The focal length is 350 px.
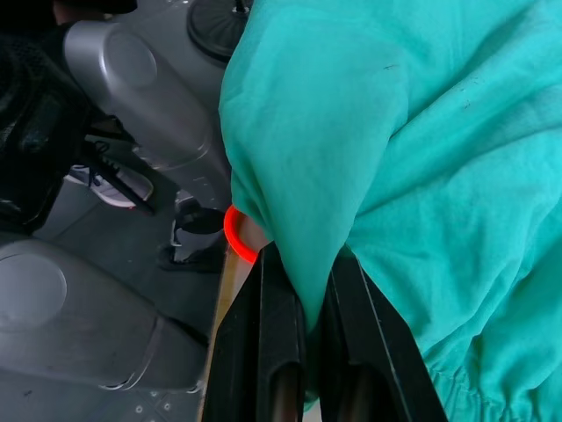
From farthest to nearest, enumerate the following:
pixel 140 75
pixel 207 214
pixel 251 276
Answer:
pixel 207 214 → pixel 140 75 → pixel 251 276

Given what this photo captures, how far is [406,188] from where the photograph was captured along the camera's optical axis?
0.357 ft

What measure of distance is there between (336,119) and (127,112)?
0.30 m

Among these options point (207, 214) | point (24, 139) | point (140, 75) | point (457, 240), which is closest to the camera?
point (457, 240)

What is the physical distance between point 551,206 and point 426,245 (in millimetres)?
44

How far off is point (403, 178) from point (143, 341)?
12.49 inches

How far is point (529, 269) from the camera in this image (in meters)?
0.11

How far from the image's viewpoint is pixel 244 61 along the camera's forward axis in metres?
0.10

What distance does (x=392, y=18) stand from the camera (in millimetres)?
120

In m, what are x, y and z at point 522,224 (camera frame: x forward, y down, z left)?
(0.104, 0.004, -0.076)

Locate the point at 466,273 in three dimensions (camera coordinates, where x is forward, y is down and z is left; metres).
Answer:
(0.104, 0.019, -0.058)

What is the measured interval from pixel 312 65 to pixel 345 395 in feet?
0.29

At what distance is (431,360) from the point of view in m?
0.10

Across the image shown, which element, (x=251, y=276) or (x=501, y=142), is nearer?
(x=251, y=276)

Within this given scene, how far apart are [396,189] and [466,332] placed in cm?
5.1

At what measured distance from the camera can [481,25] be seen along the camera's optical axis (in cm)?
13.0

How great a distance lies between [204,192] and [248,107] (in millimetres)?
440

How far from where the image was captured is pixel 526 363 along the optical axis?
0.11 metres

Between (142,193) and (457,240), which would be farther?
(142,193)

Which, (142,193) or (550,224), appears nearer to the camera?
(550,224)

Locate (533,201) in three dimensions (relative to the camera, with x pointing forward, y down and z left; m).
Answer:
(0.105, -0.003, -0.081)

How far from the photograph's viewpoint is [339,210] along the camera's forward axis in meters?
0.07

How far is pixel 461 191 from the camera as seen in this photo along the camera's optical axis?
105 mm
